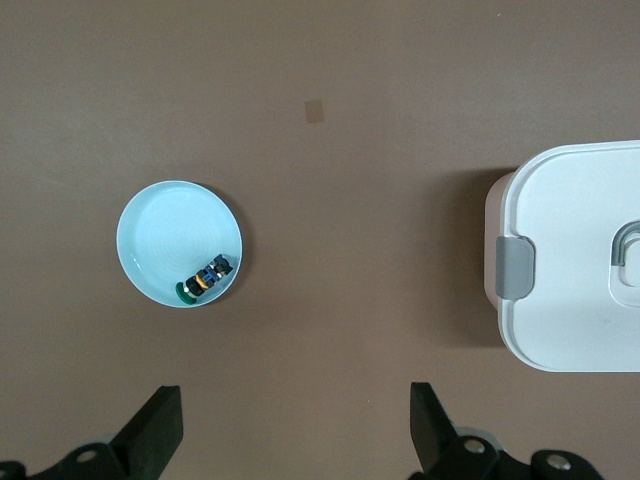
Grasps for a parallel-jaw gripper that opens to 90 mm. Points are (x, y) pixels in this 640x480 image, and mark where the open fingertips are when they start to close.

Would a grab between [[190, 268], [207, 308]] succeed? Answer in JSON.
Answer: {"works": true}

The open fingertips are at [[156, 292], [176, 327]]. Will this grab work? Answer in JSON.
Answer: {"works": false, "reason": "finger_hits_object"}

